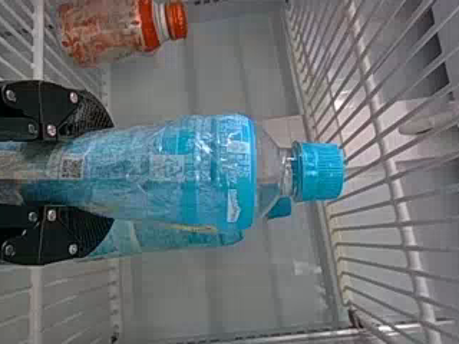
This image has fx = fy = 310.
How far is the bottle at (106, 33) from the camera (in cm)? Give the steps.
True size: about 12.7 cm
Edge pixels: (59, 33), (187, 33)
Size in pixels = 187 - 59 = 128 px
Distance from the camera = focal length * true size / size in pixels = 310 * 12.7 / 128 = 30.8 cm
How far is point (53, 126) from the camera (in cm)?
14.3
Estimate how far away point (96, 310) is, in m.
0.353
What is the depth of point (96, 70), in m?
0.436
